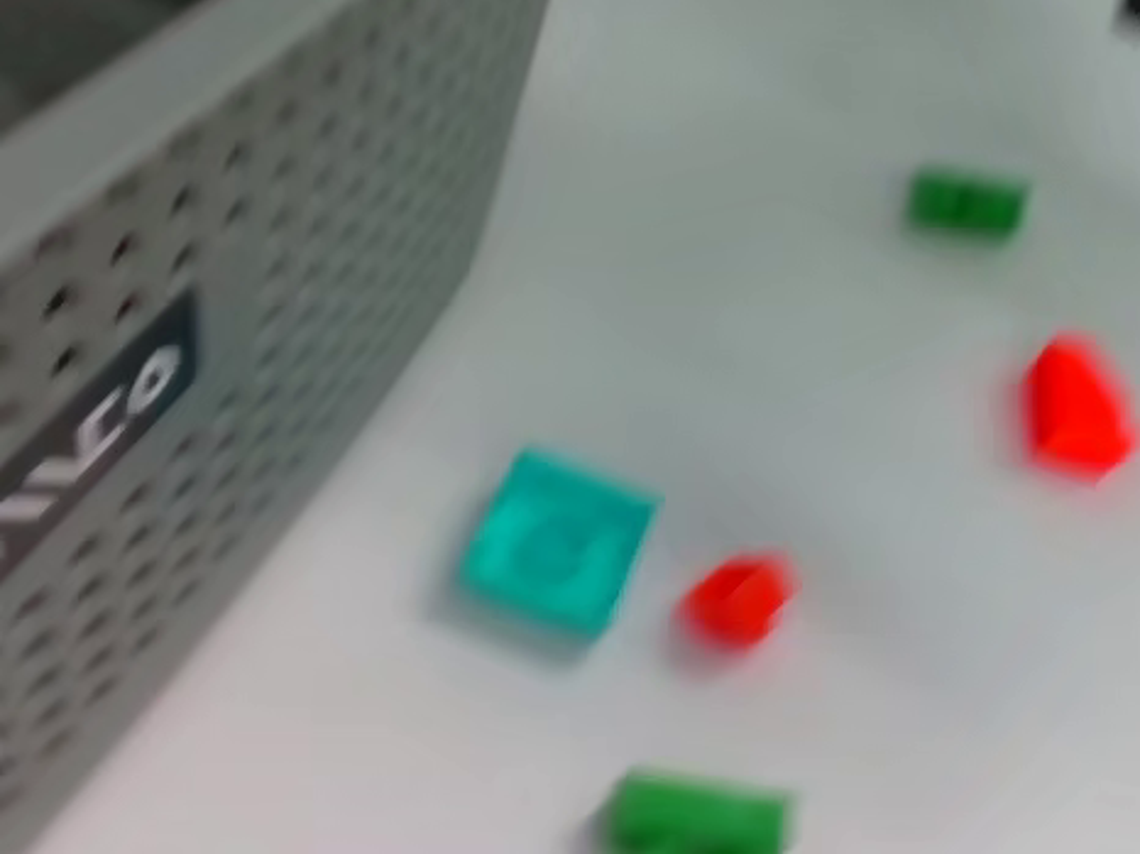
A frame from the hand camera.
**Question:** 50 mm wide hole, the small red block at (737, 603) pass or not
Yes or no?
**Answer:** yes

